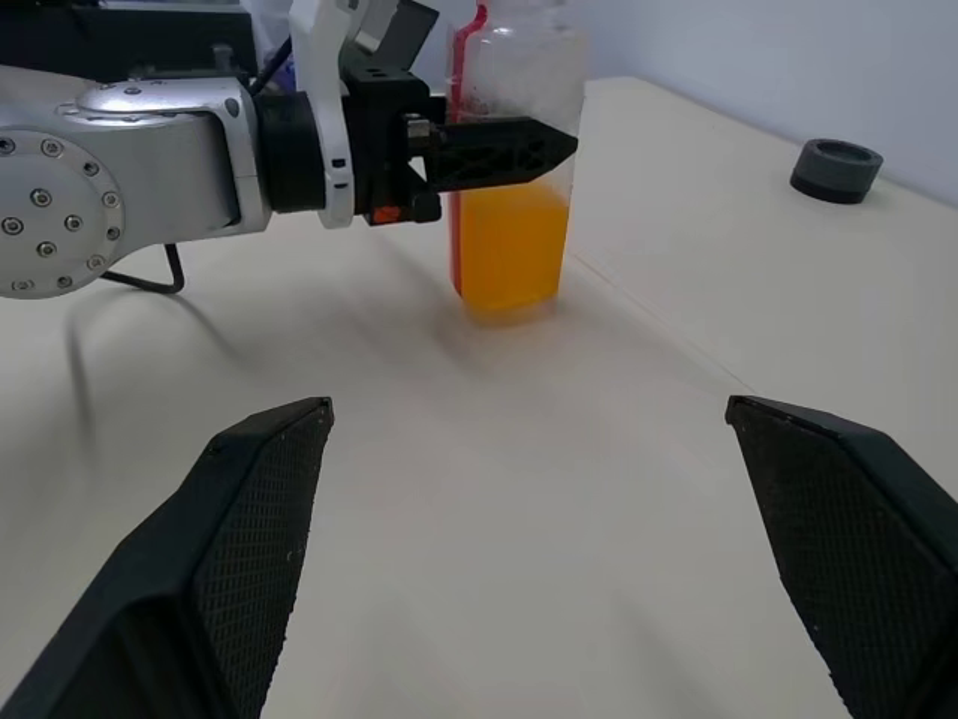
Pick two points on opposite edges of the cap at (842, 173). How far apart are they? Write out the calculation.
Physical span: about 6.2 cm
Edge pixels: (799, 156), (870, 185)
Span in pixels = sqrt((870 - 799)^2 + (185 - 156)^2) = 77 px
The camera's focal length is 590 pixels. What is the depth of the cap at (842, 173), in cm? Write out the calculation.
Distance from the camera = focal length * physical span / span in pixels = 590 * 6.2 / 77 = 47.5 cm
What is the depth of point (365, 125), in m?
0.236
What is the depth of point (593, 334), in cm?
33.8
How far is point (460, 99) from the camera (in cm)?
25.0
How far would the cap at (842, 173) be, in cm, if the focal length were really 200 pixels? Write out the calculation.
Distance from the camera = focal length * physical span / span in pixels = 200 * 6.2 / 77 = 16.1 cm
